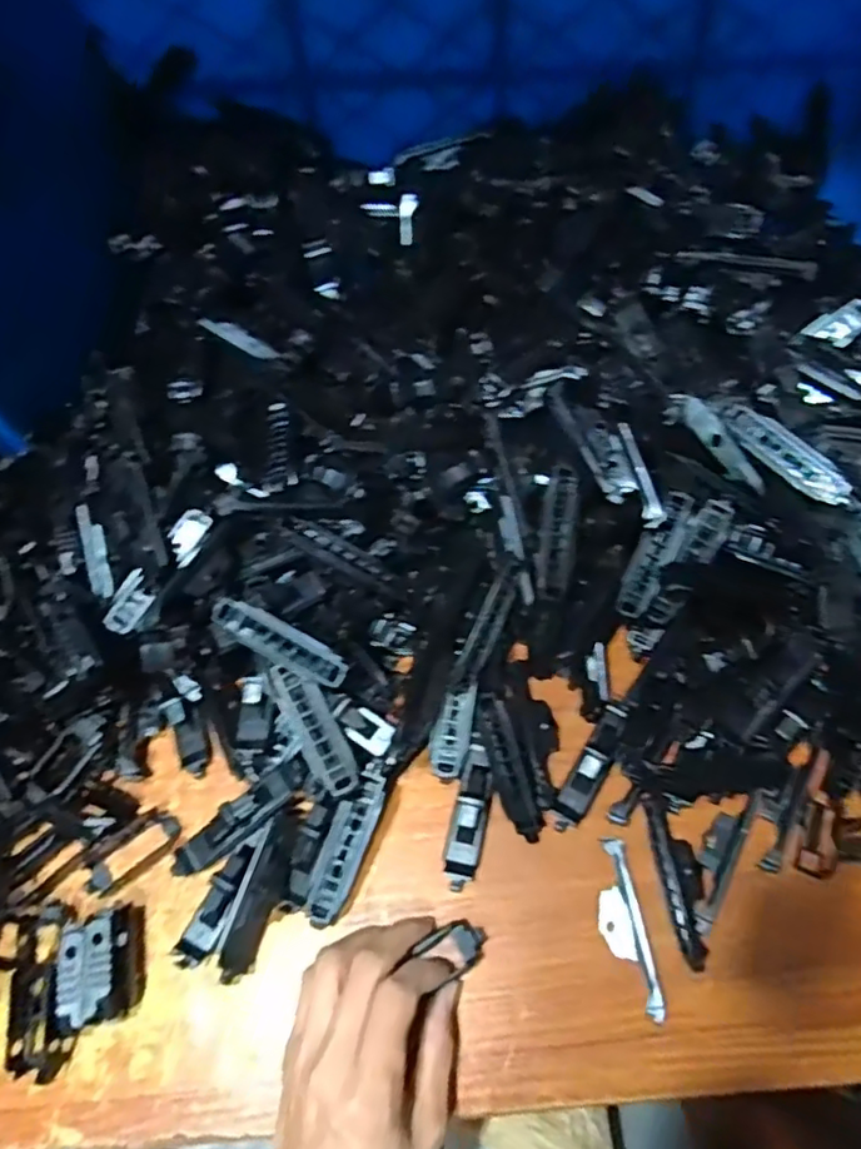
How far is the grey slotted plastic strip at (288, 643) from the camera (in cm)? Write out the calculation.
Opposite edges: (213, 607), (344, 680)
Real size ≈ 7.8 cm
Size in pixels = √((344 − 213)² + (680 − 607)²) = 150 px
Focal length ≈ 720 px
Distance = focal length × real size / size in pixels = 720 × 7.8 / 150 = 37.4 cm
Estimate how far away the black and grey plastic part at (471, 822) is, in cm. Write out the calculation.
Opposite edges: (483, 746), (454, 889)
Real size ≈ 7.8 cm
Size in pixels = √((483 − 454)² + (889 − 746)²) = 146 px
Distance = focal length × real size / size in pixels = 720 × 7.8 / 146 = 38.5 cm
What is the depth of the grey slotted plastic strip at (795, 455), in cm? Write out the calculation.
Opposite edges: (721, 408), (850, 503)
Real size ≈ 8.6 cm
Size in pixels = √((850 − 721)² + (503 − 408)²) = 160 px
Distance = focal length × real size / size in pixels = 720 × 8.6 / 160 = 38.7 cm
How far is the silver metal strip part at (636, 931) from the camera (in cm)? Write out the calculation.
Opposite edges: (612, 837), (660, 1024)
Real size ≈ 9.5 cm
Size in pixels = √((660 − 612)² + (1024 − 837)²) = 193 px
Distance = focal length × real size / size in pixels = 720 × 9.5 / 193 = 35.4 cm
